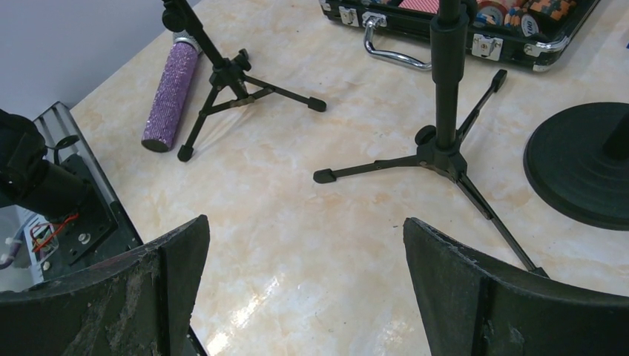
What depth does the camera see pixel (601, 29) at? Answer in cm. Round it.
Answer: approximately 31 cm
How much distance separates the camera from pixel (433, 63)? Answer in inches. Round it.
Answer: approximately 7 in
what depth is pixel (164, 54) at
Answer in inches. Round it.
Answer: approximately 23 in
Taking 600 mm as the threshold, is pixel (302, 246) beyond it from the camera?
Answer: nope
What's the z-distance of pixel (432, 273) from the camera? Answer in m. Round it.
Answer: approximately 0.11 m
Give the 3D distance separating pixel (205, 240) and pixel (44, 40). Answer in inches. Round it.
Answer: approximately 26 in
